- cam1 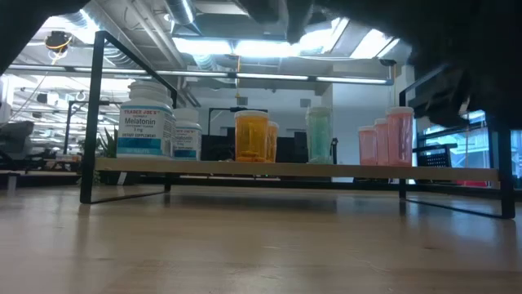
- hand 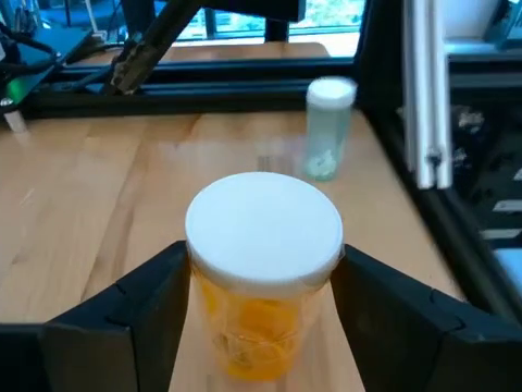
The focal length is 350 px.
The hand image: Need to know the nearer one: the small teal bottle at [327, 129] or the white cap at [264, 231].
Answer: the white cap
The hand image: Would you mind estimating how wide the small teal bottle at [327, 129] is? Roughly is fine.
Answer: 1 inch
